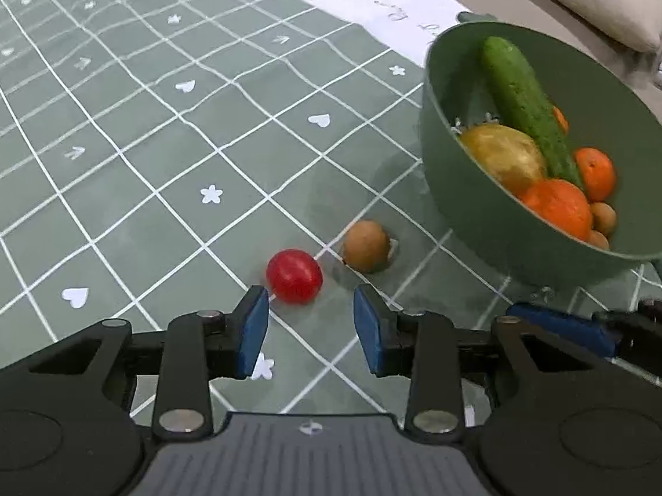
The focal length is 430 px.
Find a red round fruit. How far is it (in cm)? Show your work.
Pixel: (293, 274)
Endpoints: (273, 255), (314, 296)
Span in pixels = √((314 − 273)² + (296 − 255)²) = 58 px
Real span ≈ 2.8 cm
Depth = focal length × real span ÷ span in pixels = 430 × 2.8 ÷ 58 = 20.8 cm
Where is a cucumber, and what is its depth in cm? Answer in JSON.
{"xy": [522, 102], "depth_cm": 25.1}
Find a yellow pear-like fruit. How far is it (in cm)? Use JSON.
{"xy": [509, 154], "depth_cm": 21.8}
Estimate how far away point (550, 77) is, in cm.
29.1
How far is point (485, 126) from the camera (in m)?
0.234
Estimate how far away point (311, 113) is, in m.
0.304
